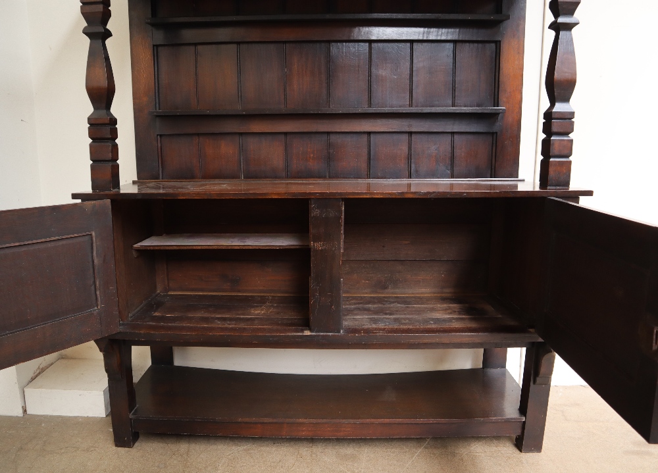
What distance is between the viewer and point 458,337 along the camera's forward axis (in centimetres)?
174

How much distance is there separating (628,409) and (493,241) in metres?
1.07

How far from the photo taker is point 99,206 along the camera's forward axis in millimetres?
1660

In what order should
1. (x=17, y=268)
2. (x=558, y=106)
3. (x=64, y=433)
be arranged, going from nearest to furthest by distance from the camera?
(x=17, y=268) → (x=558, y=106) → (x=64, y=433)

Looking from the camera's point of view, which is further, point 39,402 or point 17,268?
point 39,402

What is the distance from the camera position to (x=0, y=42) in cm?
210

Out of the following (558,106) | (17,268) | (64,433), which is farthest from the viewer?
(64,433)

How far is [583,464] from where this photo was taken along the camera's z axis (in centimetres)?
188

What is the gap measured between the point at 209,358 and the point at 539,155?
2103mm

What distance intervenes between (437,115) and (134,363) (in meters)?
2.15

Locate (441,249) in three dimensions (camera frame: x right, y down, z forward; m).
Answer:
(0.57, 0.07, 2.20)

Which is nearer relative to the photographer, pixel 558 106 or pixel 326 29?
pixel 558 106

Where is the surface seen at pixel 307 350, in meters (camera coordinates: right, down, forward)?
(-0.12, 0.63, 2.42)

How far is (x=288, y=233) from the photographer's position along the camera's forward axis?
2.18 meters

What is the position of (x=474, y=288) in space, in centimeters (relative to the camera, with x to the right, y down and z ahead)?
(74, 26, 222)

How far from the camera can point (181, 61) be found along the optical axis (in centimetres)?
217

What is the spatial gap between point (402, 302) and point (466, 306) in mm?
297

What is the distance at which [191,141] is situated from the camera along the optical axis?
7.27ft

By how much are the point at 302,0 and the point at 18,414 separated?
2.50m

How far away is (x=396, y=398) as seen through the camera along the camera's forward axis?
2.07 metres

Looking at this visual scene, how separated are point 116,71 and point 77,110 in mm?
300

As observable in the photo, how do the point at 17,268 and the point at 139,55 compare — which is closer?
the point at 17,268

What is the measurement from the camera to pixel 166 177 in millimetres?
2242
